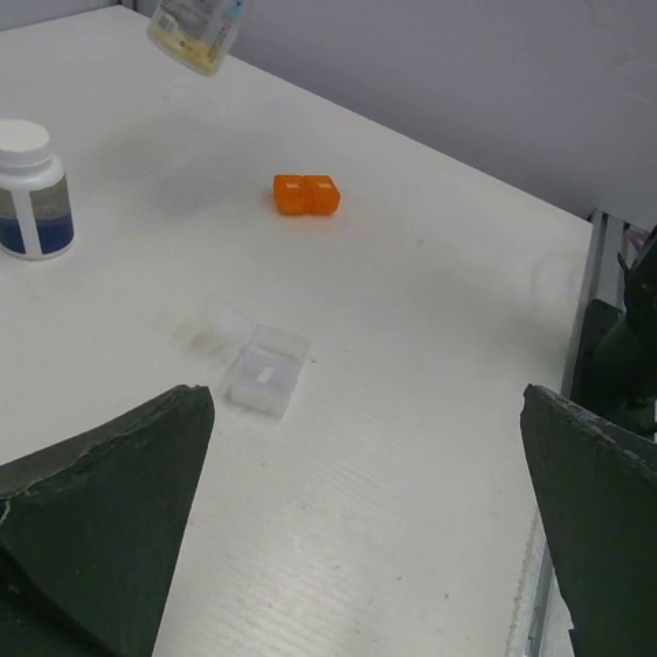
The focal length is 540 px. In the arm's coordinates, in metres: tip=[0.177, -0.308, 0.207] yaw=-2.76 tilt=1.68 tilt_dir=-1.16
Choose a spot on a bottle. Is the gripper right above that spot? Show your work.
Bottle: pixel (22, 171)
Going straight down, the gripper lands at: (274, 619)
Offset right in the image ~ -0.207 m
Offset up in the image ~ 0.222 m
Image right, in the arm's axes = (cos(yaw), sin(yaw)) = (cos(-2.76), sin(-2.76)) = (-0.928, -0.372)
Image up, in the arm's axes = (-sin(yaw), cos(yaw)) = (0.372, -0.928)
Move = offset right * image right + offset up * image up = -0.207 * (-0.928, -0.372) + 0.222 * (0.372, -0.928) = (0.275, -0.129) m
Target = tip + move = (0.177, -0.308) + (0.275, -0.129) = (0.452, -0.437) m
Length of the move = sqrt(0.275**2 + (-0.129)**2) = 0.304 m
Lined up (within 0.02 m)? 0.304 >= 0.02, so no
